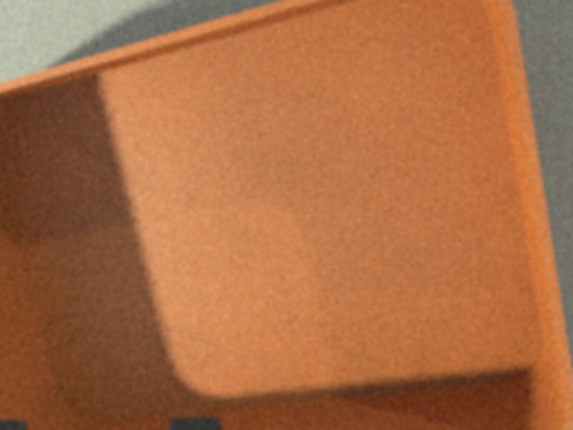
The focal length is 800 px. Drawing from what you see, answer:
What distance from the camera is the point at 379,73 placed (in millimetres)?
224

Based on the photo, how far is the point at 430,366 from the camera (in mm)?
239

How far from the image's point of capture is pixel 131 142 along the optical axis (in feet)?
0.784

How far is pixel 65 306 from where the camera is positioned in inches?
10.03
